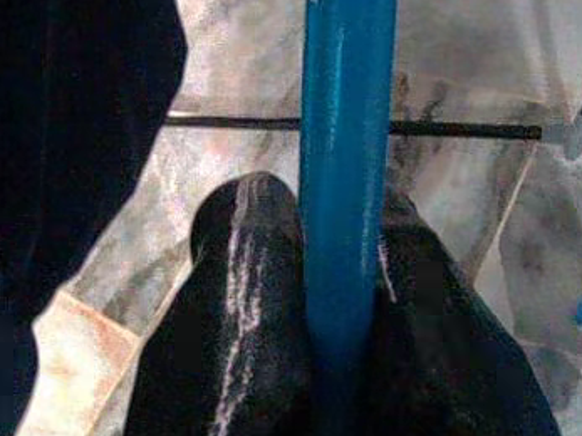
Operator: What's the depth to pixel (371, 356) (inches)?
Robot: 2.7
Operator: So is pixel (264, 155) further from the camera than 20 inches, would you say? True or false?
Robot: True.
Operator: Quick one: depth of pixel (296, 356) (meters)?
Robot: 0.062
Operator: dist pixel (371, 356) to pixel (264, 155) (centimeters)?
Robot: 76.8
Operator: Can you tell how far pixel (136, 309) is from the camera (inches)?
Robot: 31.0
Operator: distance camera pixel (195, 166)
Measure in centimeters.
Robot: 82.9
